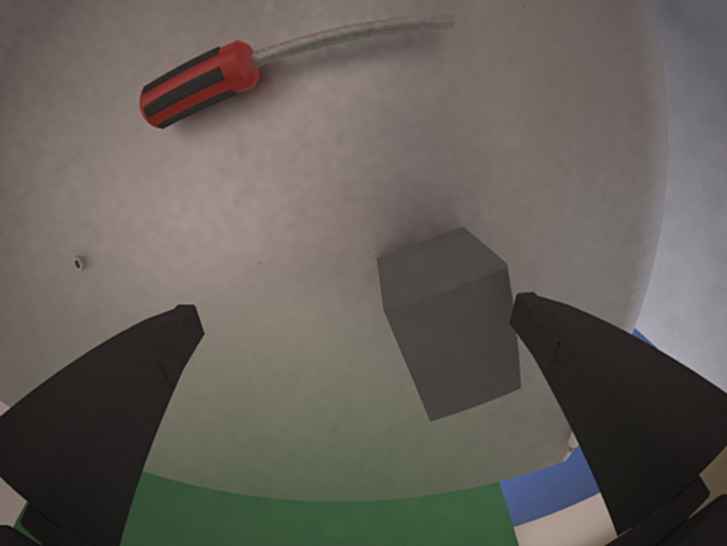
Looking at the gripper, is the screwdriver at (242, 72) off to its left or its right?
Left

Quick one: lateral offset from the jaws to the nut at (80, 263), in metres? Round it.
0.19 metres left

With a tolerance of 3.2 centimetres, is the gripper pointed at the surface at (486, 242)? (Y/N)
N

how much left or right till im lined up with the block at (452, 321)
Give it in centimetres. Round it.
3 centimetres right

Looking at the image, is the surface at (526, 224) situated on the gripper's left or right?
Right

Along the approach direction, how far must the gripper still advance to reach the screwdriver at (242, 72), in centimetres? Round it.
4 centimetres

